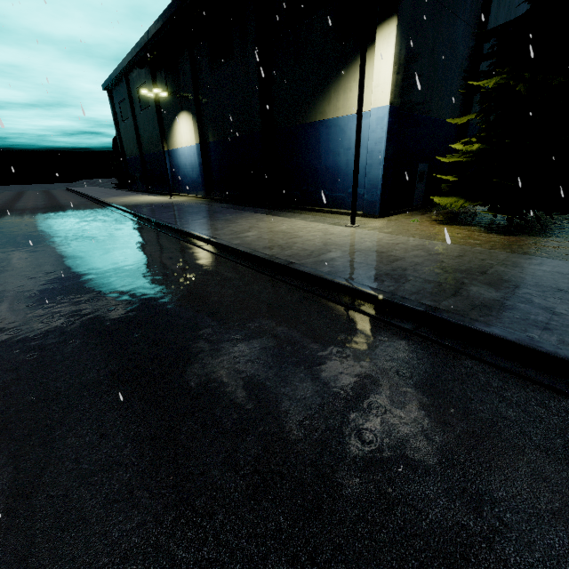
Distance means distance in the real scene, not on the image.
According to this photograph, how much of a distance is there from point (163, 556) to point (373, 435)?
210 centimetres

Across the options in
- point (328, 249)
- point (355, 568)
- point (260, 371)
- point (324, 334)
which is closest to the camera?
point (355, 568)

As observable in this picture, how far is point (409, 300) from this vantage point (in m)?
5.34

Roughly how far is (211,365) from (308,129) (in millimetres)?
17538

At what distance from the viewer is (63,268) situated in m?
8.73

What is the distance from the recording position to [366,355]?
430 cm

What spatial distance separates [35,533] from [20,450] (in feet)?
3.49

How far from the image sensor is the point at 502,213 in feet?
36.4

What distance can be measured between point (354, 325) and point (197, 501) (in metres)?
3.52

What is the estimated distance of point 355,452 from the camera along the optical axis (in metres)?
2.83

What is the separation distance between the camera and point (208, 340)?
4812 millimetres

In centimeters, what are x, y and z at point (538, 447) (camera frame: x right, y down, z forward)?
(252, 162, 283)

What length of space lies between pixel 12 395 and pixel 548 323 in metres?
7.83

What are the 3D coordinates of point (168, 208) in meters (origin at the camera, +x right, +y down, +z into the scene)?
(-8.46, -5.54, 20.73)

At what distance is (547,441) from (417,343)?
6.11 ft

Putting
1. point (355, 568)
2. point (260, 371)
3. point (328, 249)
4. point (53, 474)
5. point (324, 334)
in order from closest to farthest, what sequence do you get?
point (355, 568) → point (53, 474) → point (260, 371) → point (324, 334) → point (328, 249)

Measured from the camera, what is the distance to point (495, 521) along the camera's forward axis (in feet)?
7.40

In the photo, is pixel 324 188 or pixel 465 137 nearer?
pixel 324 188

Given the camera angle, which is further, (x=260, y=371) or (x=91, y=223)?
(x=91, y=223)

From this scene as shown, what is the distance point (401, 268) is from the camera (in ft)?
23.3

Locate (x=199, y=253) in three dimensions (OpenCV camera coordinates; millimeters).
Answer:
(-2968, -1072, 9945)

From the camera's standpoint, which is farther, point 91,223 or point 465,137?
point 465,137

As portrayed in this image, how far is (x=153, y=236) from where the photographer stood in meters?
13.0
